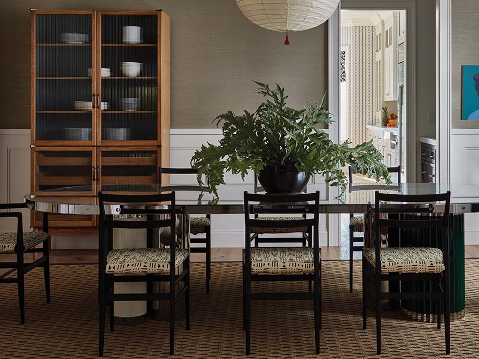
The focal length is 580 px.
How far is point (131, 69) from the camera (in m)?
5.055
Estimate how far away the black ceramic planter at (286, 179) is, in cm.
336.3
